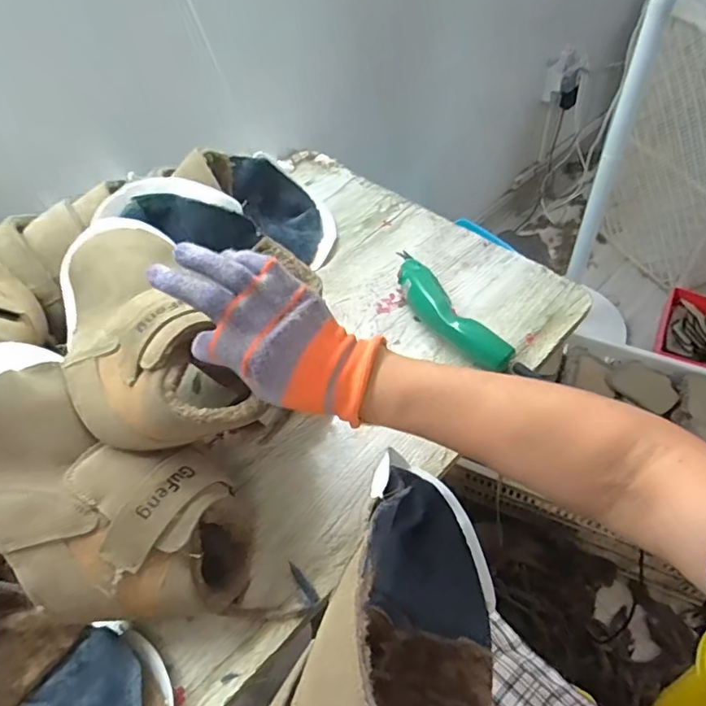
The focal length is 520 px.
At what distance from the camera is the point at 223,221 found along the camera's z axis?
0.63 metres

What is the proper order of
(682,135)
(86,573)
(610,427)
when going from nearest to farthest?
(610,427), (86,573), (682,135)

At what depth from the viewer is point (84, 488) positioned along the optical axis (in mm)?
441

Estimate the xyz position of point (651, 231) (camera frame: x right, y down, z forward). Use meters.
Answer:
(0.862, -0.346, 1.455)

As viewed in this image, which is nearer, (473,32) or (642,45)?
(642,45)

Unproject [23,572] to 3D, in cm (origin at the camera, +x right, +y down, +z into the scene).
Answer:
(-24.8, 17.0, 41.3)

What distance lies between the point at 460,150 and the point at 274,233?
954 mm

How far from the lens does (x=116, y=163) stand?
0.81 metres

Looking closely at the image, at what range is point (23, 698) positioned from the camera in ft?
1.38

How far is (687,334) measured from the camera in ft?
3.42

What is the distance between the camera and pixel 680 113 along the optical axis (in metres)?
1.27

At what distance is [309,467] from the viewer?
570mm

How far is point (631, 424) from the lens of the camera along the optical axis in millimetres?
314

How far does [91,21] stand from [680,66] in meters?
1.25

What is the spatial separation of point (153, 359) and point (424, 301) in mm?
359

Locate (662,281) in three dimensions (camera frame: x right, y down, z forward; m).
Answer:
(0.887, -0.201, 1.427)

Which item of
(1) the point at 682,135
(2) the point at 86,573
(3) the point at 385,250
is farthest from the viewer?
(1) the point at 682,135

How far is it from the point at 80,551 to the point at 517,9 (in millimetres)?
1484

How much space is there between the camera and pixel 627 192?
4.925 feet

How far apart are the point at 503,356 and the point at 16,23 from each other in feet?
2.26

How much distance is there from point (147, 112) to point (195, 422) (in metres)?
0.58

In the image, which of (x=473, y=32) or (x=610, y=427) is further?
(x=473, y=32)

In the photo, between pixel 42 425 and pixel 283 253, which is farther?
pixel 283 253
